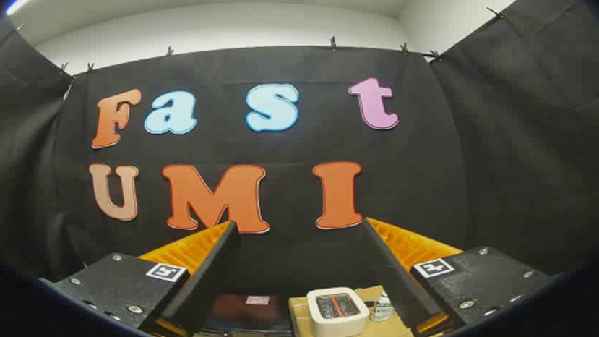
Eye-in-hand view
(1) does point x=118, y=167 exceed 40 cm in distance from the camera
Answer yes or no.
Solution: yes
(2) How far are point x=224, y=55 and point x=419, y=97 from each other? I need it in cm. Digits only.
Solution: 98.8
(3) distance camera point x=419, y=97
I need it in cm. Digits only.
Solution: 102.4
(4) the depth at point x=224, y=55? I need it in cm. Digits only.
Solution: 95.6
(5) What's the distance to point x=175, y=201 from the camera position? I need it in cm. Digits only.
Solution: 81.2
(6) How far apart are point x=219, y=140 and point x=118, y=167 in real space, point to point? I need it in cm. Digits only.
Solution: 49.4
